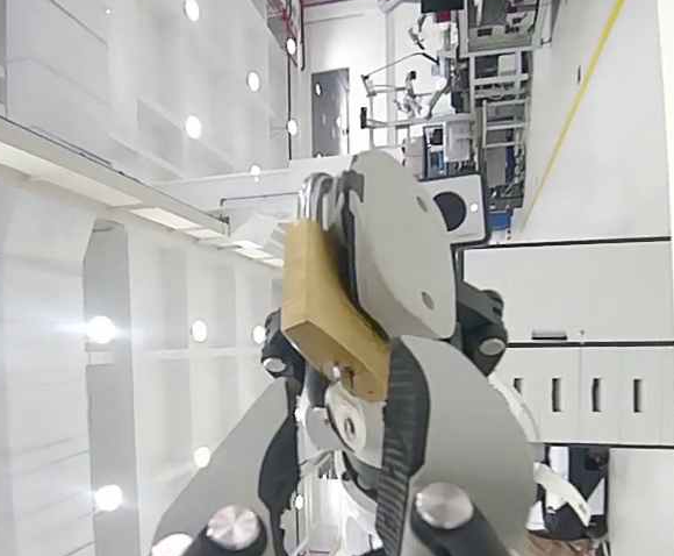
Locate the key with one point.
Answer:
(351,414)

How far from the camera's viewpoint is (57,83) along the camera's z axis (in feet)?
14.275

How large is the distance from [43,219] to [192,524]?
4692mm

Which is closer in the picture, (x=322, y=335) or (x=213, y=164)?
(x=322, y=335)

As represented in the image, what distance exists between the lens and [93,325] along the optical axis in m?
4.869

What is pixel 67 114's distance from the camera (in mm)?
4423

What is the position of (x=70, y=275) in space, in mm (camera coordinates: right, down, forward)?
(-2169, -49, 4537)

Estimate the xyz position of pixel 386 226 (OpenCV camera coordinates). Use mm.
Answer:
(17, -17, 191)

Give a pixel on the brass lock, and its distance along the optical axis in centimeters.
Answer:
[324,313], 17.4 centimeters

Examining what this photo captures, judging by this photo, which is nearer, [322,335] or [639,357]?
[322,335]

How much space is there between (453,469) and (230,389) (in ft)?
22.345

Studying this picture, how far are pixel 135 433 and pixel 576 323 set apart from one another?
4.222 meters

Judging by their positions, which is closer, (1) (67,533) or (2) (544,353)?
(2) (544,353)

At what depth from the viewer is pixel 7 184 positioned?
154.57 inches

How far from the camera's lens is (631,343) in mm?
1968

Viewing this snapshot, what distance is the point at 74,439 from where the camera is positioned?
14.347 ft

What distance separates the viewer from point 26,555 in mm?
3720

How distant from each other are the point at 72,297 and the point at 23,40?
1.907 metres

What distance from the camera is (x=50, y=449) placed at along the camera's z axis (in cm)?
408.9
